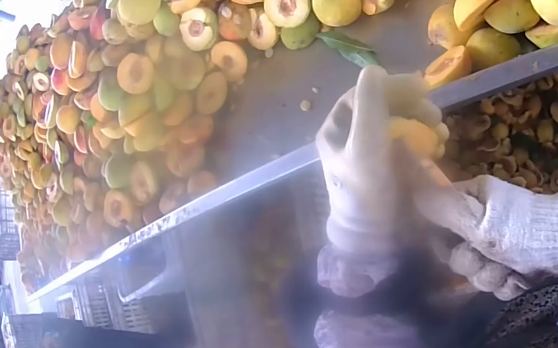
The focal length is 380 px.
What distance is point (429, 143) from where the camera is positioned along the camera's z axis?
0.880 feet

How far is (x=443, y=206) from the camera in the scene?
23.7 cm

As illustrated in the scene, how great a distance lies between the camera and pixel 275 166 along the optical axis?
0.42m

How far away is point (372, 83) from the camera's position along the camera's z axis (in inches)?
9.68

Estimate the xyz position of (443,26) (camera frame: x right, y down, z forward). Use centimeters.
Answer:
(15.1, -14.7, 32.8)

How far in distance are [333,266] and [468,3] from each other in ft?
0.82

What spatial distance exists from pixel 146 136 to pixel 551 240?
1.727 feet

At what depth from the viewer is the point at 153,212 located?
590mm

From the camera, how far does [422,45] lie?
0.39 meters

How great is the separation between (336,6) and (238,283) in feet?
1.86

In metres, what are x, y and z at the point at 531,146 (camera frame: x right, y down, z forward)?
(0.395, -0.047, 0.510)

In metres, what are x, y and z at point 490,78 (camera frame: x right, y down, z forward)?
(0.168, -0.081, 0.271)

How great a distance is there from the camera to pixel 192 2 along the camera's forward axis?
17.92 inches

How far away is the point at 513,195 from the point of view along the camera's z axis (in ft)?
0.72

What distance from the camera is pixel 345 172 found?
0.26m
